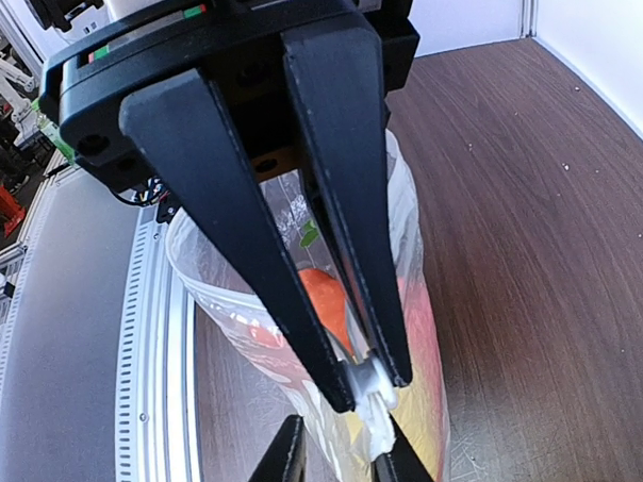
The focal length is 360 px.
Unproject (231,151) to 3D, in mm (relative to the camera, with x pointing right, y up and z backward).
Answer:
(-17, 16, -64)

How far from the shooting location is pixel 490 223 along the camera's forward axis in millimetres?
394

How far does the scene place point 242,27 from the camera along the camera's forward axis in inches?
2.53

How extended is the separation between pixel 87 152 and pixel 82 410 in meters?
0.50

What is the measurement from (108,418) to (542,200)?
62.3cm

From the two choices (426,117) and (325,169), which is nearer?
(325,169)

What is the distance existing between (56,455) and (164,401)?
227 mm

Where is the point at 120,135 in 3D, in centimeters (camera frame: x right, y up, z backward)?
(-4.6, 2.4, -7.1)

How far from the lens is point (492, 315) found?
1.106 feet

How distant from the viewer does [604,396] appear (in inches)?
9.99

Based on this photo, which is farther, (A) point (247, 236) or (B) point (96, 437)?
(B) point (96, 437)

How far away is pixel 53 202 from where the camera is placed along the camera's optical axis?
2.348 ft

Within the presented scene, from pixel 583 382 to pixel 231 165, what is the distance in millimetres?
374

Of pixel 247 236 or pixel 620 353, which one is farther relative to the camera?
pixel 620 353

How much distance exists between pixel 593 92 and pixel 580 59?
0.10 metres

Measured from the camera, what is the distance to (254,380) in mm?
368

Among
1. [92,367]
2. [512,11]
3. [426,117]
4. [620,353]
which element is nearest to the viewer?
[620,353]

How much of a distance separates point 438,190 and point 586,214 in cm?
19.7

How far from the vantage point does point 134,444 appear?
351mm

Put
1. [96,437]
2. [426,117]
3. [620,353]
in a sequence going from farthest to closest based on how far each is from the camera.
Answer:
[426,117] > [96,437] > [620,353]

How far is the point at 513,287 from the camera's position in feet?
1.13

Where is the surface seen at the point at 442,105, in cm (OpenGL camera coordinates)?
(19.3, 21.7, -52.9)

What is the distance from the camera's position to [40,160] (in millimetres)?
2713
